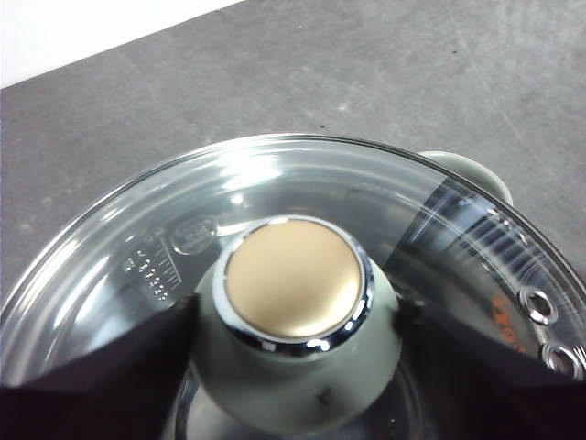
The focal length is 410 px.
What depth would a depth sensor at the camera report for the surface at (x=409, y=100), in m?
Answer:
0.469 m
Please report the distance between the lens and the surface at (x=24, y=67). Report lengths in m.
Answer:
0.501 m
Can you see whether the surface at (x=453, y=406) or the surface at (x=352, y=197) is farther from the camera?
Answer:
the surface at (x=352, y=197)
